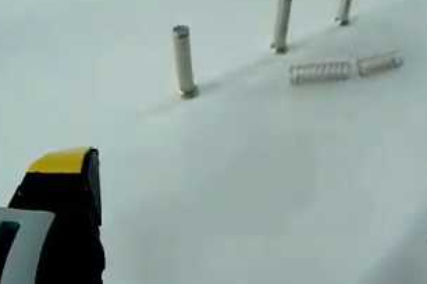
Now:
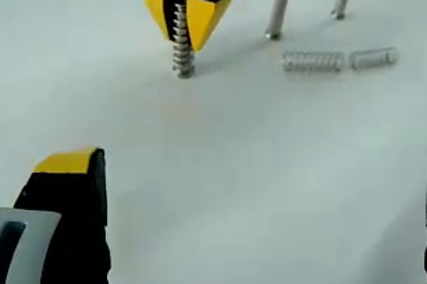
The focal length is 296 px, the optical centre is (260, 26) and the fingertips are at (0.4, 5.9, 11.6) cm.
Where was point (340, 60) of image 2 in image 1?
[346, 68]
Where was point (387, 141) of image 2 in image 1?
[395, 146]
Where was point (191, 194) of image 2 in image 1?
[200, 212]
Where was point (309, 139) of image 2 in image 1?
[318, 152]
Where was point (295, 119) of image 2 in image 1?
[303, 132]
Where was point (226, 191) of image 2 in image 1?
[235, 208]
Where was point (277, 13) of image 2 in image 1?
[280, 27]
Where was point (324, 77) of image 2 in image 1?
[331, 86]
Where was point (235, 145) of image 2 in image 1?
[244, 162]
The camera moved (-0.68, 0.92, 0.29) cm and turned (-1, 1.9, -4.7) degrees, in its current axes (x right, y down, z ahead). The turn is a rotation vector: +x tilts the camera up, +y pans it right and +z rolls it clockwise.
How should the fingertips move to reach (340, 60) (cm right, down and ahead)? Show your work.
Match in image 1: (346, 68)
Lens distortion: too large to triangulate
Depth by eye ~ 24.9 cm
Right of the camera ~ 6.9 cm
Down from the camera ~ 3.0 cm
Offset = (right, down, depth) - fingertips = (6.9, 3.0, 24.9) - (0.4, 5.9, 11.6) = (6.5, -2.9, 13.3) cm
Between the fingers? no
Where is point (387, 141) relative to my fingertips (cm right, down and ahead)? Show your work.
Match in image 1: (395, 146)
Lens distortion: too large to triangulate
Depth by eye ~ 18.7 cm
Right of the camera ~ 9.1 cm
Down from the camera ~ 8.3 cm
Offset = (right, down, depth) - fingertips = (9.1, 8.3, 18.7) - (0.4, 5.9, 11.6) = (8.7, 2.4, 7.1) cm
Between the fingers? no
